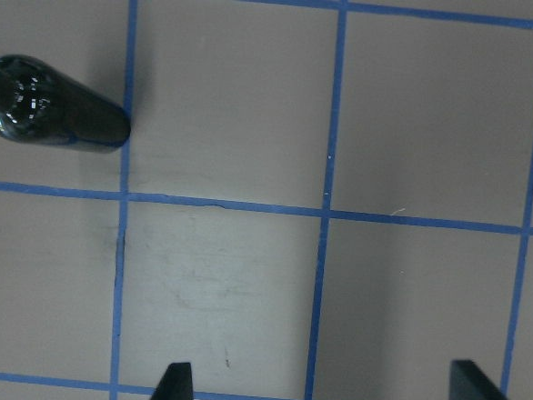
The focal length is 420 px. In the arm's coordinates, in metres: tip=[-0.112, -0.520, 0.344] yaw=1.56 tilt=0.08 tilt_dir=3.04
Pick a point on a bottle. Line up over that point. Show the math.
Bottle: pixel (41, 106)
Where the gripper would land: (296, 257)
Gap right in the image: about -0.206 m
Gap up in the image: about 0.147 m
Image right, in the arm's axes = (cos(yaw), sin(yaw)) = (cos(1.56), sin(1.56)) = (0.011, 1.000)
Image up, in the arm's axes = (-sin(yaw), cos(yaw)) = (-1.000, 0.011)
Move = gap right * image right + gap up * image up = -0.206 * (0.011, 1.000) + 0.147 * (-1.000, 0.011) = (-0.149, -0.204) m
Target = tip + move = (-0.112, -0.520) + (-0.149, -0.204) = (-0.261, -0.724) m
Length of the move = sqrt((-0.149)^2 + (-0.204)^2) = 0.253 m
Lined up to begin with (within 0.02 m)? 0.253 >= 0.02, so no
